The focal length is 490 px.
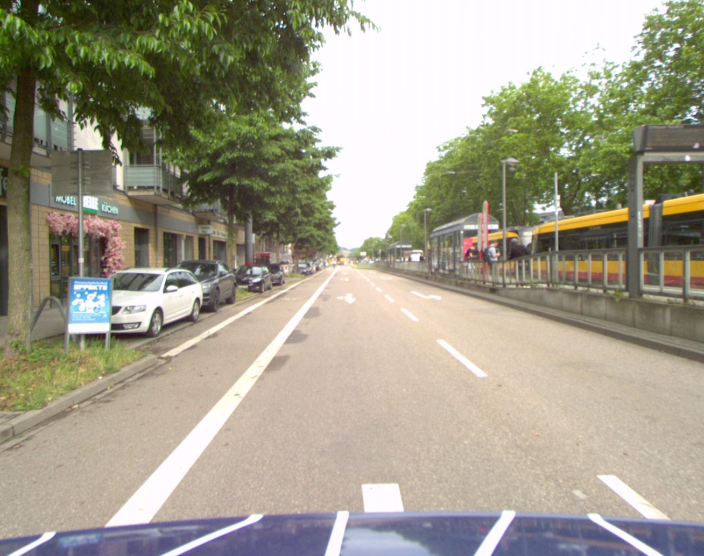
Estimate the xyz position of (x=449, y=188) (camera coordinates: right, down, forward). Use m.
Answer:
(11.81, -10.93, 59.74)

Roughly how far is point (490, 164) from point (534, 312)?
38119 mm

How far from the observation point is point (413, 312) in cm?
1505

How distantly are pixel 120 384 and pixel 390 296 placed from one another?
1560cm

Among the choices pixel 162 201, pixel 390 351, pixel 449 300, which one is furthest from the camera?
pixel 162 201

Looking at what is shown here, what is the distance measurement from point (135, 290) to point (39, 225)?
4.48m

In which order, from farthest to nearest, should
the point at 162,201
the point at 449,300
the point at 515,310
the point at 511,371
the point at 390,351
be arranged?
1. the point at 162,201
2. the point at 449,300
3. the point at 515,310
4. the point at 390,351
5. the point at 511,371

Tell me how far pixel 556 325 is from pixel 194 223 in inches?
902

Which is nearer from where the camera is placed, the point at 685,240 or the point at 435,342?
the point at 435,342

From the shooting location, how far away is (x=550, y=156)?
42.5 m

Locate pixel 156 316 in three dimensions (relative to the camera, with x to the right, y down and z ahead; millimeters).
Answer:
(-4304, 844, 10722)

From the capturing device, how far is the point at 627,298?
31.0 feet

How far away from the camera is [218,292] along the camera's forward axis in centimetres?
1584

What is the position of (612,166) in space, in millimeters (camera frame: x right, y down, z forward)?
(16448, -7053, 31091)

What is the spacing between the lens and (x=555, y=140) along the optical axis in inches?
1572

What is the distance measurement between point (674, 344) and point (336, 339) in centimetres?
610

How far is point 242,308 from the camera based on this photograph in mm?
18192

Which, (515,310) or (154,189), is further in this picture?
(154,189)

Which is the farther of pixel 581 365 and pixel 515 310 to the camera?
pixel 515 310

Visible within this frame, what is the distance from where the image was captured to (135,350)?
31.9 ft

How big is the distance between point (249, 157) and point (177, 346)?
9.95 meters

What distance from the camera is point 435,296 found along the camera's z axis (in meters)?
20.8

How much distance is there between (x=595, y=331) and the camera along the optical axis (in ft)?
31.9
